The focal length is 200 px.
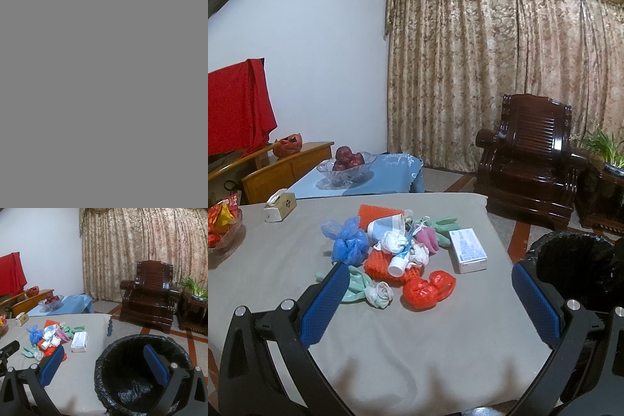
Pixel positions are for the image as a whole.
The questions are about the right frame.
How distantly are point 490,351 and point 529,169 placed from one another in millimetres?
1446

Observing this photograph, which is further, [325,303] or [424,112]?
[424,112]

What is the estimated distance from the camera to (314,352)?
0.212 metres

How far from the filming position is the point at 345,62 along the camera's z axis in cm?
165.1

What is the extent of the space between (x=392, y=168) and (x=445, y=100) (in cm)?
160.4

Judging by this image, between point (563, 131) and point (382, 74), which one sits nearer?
point (563, 131)

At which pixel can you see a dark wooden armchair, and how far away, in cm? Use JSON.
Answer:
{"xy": [529, 163], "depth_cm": 149.2}

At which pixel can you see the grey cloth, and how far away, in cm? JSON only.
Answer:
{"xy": [398, 336], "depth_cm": 25.1}

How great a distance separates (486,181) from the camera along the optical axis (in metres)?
1.375

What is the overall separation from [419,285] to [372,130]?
2.441 m

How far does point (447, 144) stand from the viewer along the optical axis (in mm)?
2286

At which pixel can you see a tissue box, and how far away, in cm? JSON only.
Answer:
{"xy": [280, 205], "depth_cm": 54.9}

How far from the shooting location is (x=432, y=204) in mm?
601

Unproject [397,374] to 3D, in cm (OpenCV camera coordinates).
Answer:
(-3.1, 22.5, 19.5)

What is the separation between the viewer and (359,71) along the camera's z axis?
1862mm

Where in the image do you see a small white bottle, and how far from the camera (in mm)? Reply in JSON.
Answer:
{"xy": [396, 267], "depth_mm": 308}

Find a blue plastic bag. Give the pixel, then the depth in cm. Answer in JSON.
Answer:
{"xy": [348, 239], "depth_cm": 36.7}

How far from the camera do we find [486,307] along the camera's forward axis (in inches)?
11.14

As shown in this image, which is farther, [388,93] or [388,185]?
[388,93]

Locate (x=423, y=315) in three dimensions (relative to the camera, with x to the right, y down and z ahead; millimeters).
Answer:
(9, 172, 282)

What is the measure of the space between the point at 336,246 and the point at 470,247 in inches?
10.44

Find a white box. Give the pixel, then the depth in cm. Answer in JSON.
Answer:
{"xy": [468, 254], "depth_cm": 35.9}

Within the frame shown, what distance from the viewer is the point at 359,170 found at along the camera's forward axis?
0.731 meters
